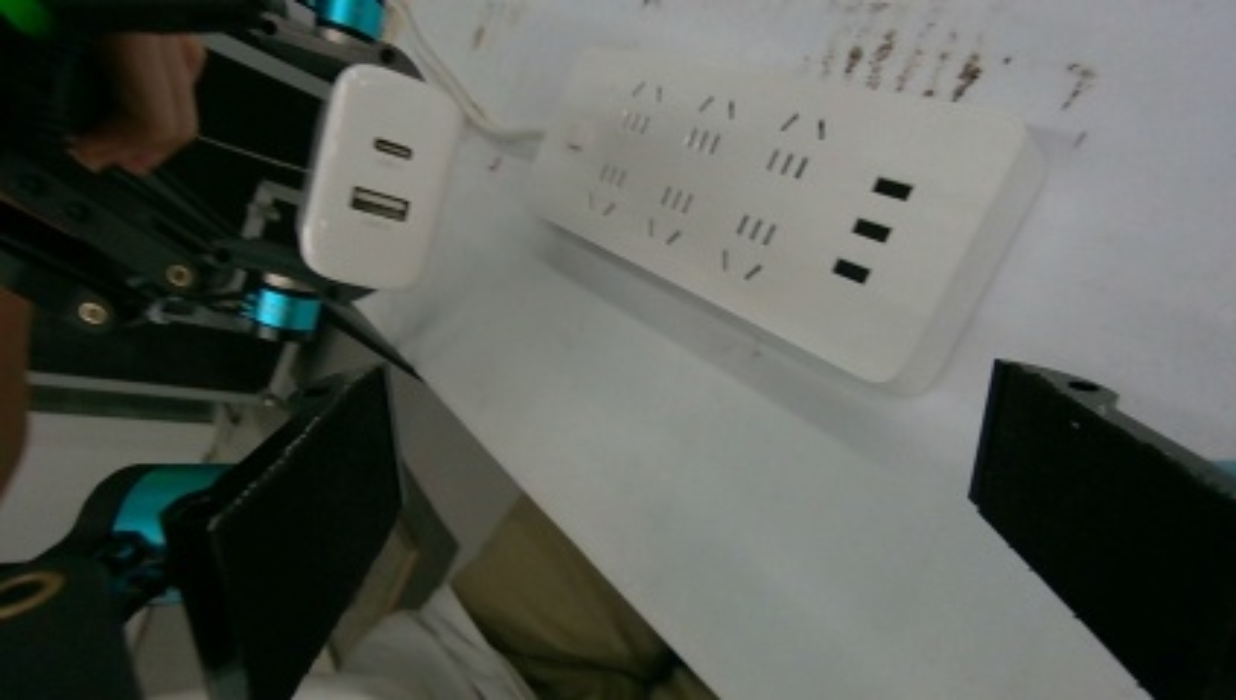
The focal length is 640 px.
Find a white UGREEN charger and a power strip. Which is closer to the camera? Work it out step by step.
White UGREEN charger: at (392, 121), depth ≈ 13.7 cm
Power strip: at (817, 199), depth ≈ 21.3 cm
Compare the depths: 13.7 < 21.3
Answer: white UGREEN charger
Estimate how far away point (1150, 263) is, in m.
0.173
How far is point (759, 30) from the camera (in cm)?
27.9
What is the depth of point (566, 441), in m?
0.314
